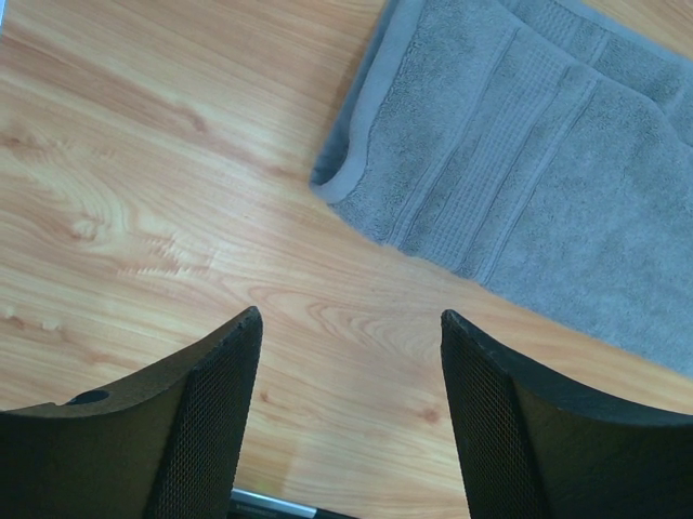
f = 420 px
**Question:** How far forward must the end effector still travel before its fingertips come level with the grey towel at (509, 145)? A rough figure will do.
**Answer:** approx. 159 mm

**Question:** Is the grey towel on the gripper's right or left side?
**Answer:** right

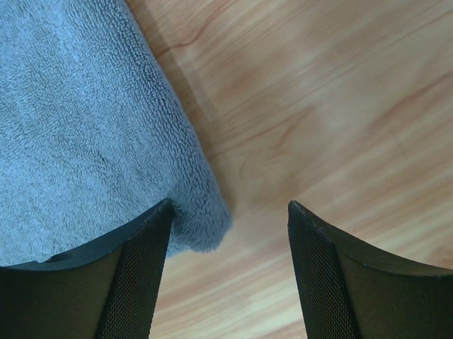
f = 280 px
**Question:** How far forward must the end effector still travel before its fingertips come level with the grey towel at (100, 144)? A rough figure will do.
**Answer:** approx. 19 mm

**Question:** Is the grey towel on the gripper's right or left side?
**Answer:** left

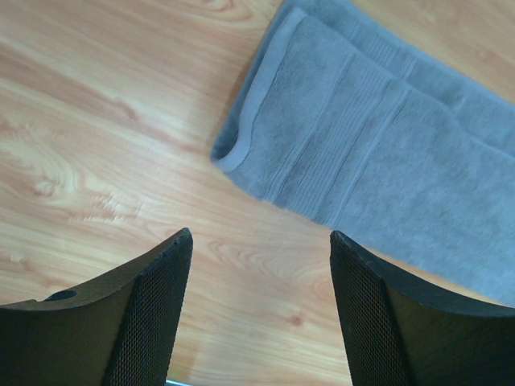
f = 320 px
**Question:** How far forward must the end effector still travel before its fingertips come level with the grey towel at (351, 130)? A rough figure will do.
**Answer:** approx. 162 mm

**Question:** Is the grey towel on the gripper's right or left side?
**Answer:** right

